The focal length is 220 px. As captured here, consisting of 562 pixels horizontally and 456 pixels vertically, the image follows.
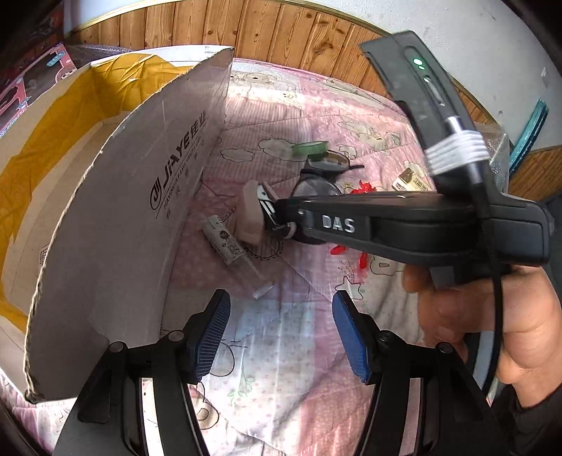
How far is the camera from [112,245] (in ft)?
0.216

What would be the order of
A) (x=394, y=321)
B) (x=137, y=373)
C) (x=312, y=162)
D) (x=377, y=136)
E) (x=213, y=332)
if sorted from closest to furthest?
(x=137, y=373) < (x=213, y=332) < (x=394, y=321) < (x=312, y=162) < (x=377, y=136)

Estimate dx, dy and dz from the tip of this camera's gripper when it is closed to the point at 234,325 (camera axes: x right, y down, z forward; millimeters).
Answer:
(-34, 30, 18)

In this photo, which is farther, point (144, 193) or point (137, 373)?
point (144, 193)

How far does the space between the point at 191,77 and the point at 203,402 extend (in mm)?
219

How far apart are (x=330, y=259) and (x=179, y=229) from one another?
13.6 cm

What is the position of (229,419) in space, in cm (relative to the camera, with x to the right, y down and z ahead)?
(-3.6, 12.7, 10.8)

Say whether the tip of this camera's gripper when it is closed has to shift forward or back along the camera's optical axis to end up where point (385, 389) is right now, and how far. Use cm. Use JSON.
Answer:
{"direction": "back", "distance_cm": 8.2}

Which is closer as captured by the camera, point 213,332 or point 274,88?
point 213,332

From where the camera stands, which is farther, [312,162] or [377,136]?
[377,136]

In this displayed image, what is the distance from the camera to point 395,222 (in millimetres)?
65

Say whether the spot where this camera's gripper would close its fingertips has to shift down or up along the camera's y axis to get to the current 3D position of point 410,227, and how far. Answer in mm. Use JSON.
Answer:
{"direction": "up", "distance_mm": 38}

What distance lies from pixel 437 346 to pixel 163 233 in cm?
16.2

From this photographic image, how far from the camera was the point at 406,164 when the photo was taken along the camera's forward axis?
338 millimetres

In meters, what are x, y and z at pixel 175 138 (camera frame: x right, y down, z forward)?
(-0.065, -0.062, 0.112)

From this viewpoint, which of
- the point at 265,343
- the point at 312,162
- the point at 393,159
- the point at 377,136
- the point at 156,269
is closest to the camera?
the point at 156,269

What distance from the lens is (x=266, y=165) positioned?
241 millimetres

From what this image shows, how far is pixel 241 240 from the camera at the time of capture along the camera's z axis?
0.181 metres

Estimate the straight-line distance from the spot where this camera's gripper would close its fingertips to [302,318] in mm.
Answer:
46

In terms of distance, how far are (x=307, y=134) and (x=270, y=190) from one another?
6.19 inches

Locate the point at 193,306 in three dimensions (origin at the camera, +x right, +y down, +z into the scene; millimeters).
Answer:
(-66, 52, 148)

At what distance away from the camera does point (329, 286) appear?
0.182 metres

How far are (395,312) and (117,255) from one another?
221 mm

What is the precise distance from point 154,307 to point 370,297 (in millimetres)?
179

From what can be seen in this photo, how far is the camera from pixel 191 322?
0.279 ft

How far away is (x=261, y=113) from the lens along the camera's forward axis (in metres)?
0.307

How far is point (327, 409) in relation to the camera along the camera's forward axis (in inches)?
4.90
